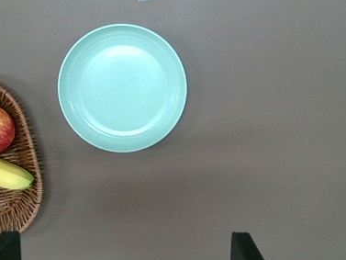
What is the distance between the camera and the pale mint-green plate seen at x=123, y=86 in centimeters? Round it. Digits only.
Answer:
56
How far away does the brown wicker basket seen at x=23, y=197 sit from the point where this was shot in centimeters? Round it. Digits only.
Answer:
57
The spot at pixel x=183, y=233 and the brown wicker basket seen at x=23, y=197: distance in centimeters? Round it. Digits only.
Answer:
27
How far apart, point to point, are the spot at pixel x=7, y=10 and the pale mint-green plate seen at x=123, y=86 in centimeters? Round it. Digits only.
Answer:
22
